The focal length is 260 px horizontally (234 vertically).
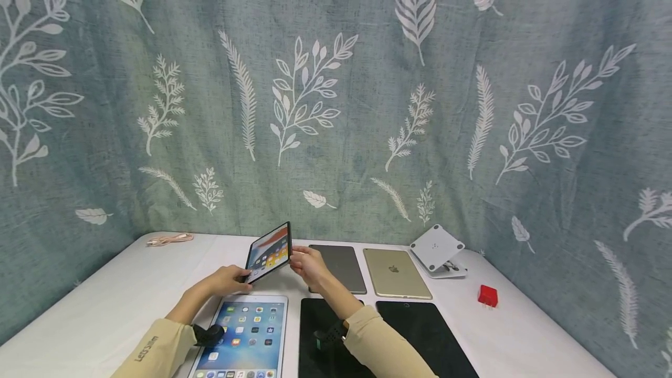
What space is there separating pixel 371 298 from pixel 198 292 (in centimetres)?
35.0

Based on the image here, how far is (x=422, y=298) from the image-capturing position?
0.585m

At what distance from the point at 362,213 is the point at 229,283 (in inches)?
16.51

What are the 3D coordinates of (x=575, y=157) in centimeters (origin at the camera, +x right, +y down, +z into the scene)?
(51.3, -7.2, 54.0)

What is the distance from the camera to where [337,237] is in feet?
2.610

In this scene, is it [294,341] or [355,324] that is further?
[294,341]

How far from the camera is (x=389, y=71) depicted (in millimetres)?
615

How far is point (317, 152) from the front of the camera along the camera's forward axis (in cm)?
68.6

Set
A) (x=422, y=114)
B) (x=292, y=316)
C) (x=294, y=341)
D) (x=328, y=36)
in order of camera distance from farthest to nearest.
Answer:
(x=422, y=114) > (x=328, y=36) > (x=292, y=316) > (x=294, y=341)

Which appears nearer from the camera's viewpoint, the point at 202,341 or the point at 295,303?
the point at 202,341

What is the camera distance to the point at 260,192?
720 millimetres

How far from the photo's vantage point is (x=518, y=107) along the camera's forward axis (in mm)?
636

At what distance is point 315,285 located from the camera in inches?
19.04

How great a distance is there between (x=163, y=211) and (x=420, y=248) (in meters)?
0.733

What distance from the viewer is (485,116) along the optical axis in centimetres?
66.6

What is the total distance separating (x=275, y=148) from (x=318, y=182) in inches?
6.21

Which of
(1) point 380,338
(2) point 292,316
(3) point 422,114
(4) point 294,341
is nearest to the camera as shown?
(1) point 380,338

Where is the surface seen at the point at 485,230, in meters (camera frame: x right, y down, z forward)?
(0.469, 0.140, 0.776)

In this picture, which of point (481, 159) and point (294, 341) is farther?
point (481, 159)

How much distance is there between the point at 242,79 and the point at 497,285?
32.99 inches

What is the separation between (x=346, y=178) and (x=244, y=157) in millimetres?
279

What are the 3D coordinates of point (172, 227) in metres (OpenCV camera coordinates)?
(-0.452, 0.125, 0.753)

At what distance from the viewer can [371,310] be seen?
402mm
